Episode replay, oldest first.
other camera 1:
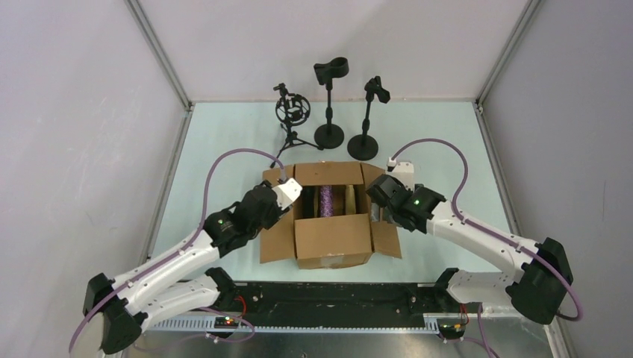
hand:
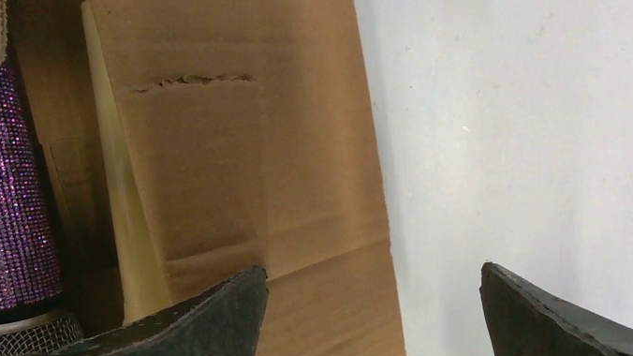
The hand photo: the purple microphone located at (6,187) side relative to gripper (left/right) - left
